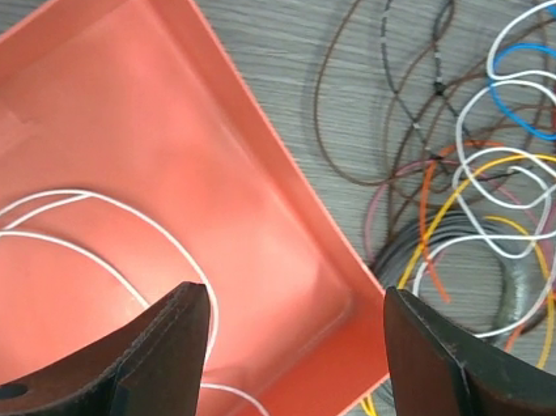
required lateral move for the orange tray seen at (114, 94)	Left.
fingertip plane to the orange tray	11.0 centimeters.
